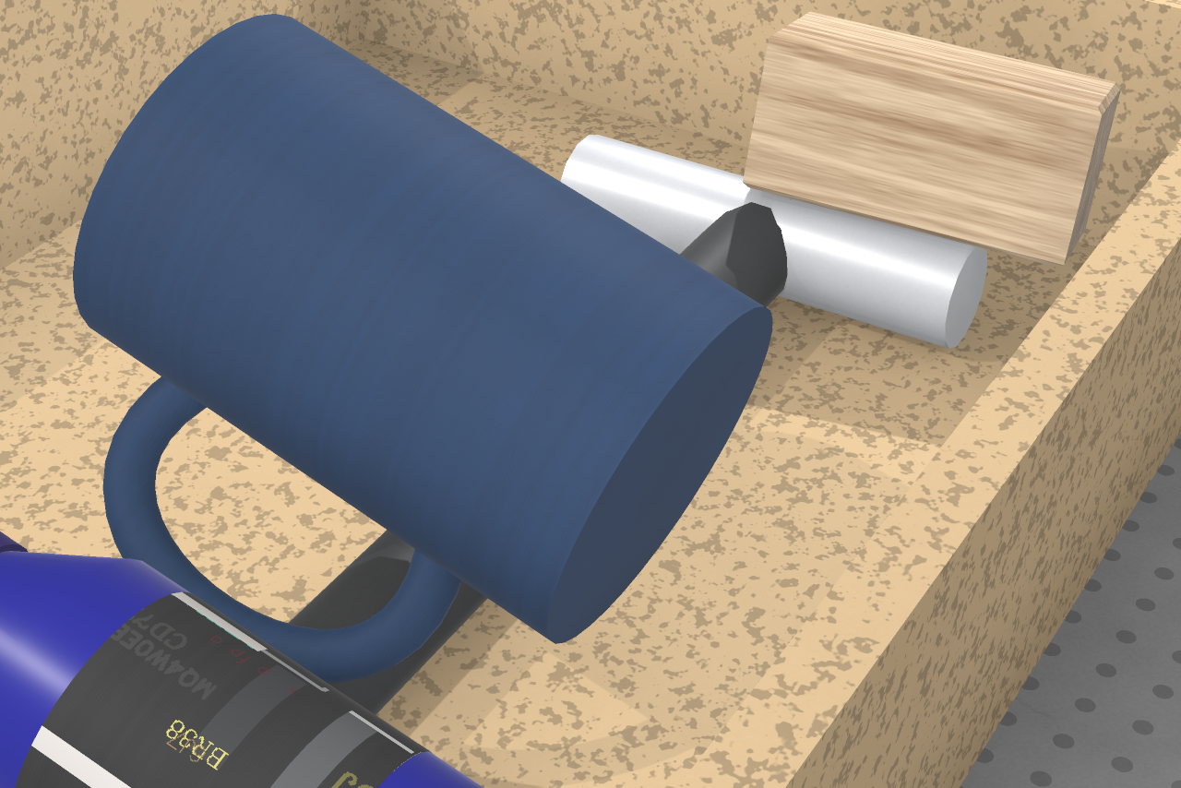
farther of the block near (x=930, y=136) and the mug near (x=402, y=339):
The block
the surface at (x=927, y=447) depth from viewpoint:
492 millimeters
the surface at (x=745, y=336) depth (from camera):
373 millimeters
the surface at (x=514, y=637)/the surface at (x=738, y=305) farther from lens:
The surface at (x=514, y=637)
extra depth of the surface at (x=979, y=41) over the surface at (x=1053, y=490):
155 millimeters
